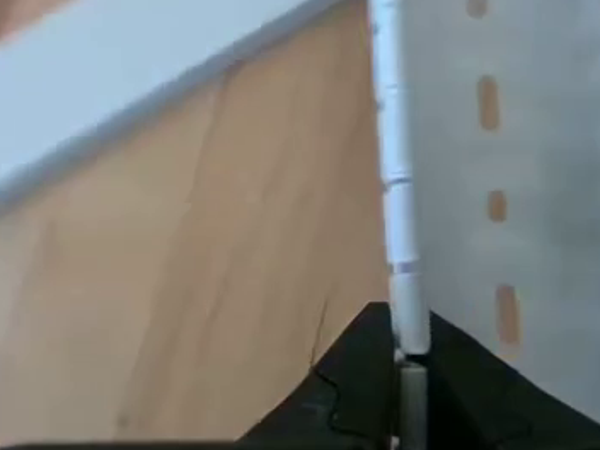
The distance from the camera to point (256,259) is 19 cm.
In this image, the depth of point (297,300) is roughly 18 cm.
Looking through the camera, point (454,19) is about 19 cm away.
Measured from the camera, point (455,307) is 16 cm away.
